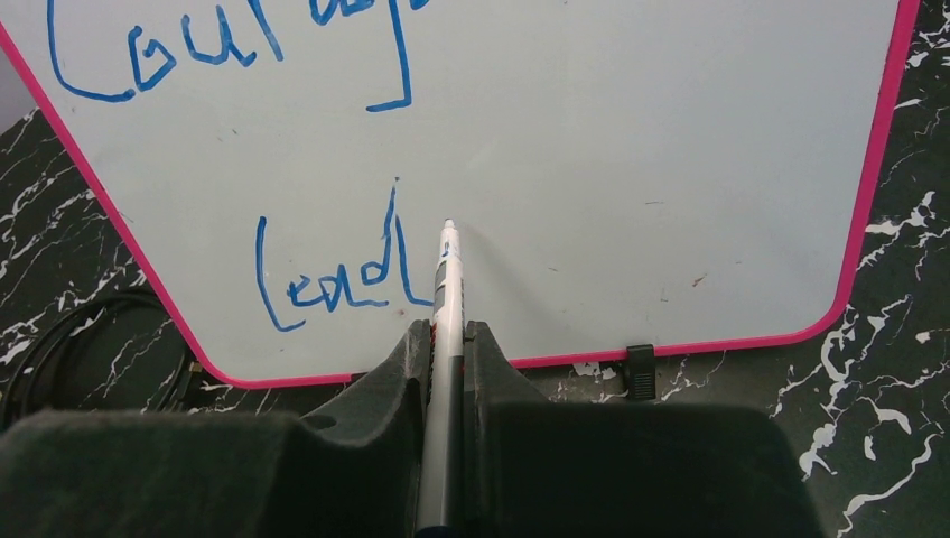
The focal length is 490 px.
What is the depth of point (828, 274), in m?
0.22
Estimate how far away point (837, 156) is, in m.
0.19
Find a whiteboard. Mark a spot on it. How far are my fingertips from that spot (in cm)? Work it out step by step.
Where the fingertips would meet: pixel (450, 331), depth ≈ 14.9 cm
Whiteboard: pixel (638, 139), depth ≈ 19.7 cm
Ahead = object depth − fingertip depth = 19.7 − 14.9 = 4.8 cm
Right of the fingertips ≈ 7.4 cm
Down from the fingertips ≈ -7.2 cm
Total distance = √(ahead² + right² + down²) = √(4.8² + 7.4² + (-7.2)²) = 11.4 cm
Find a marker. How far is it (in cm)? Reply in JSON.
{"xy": [440, 481], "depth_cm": 8.2}
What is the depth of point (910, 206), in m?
0.28
